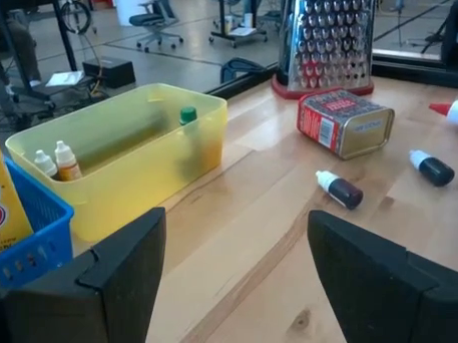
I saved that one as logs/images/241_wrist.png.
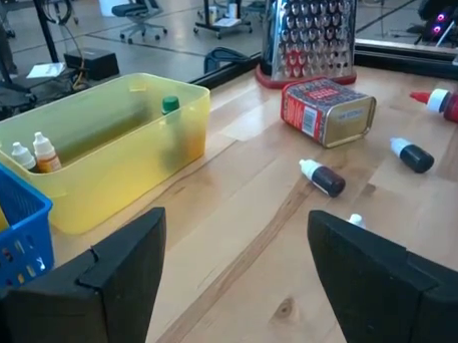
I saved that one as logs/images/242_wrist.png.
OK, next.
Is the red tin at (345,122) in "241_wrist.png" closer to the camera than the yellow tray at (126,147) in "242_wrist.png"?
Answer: no
